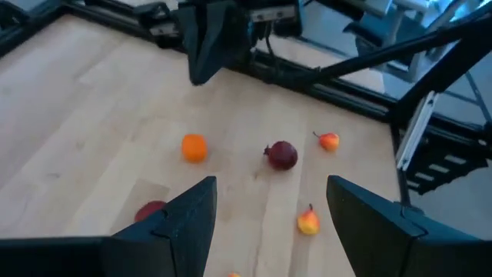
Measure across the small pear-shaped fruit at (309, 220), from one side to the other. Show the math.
Physical span: about 2.9 cm
Edge pixels: (298, 226), (316, 217)
Span in pixels = sqrt((316 - 298)^2 + (226 - 217)^2) = 20 px
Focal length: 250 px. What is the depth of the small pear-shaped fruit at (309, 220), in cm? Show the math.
Depth = focal length * physical span / span in pixels = 250 * 2.9 / 20 = 36.2 cm
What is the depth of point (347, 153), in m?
0.466
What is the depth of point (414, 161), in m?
0.589
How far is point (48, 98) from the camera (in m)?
0.390
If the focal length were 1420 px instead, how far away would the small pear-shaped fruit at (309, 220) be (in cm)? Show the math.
Depth = focal length * physical span / span in pixels = 1420 * 2.9 / 20 = 205.9 cm
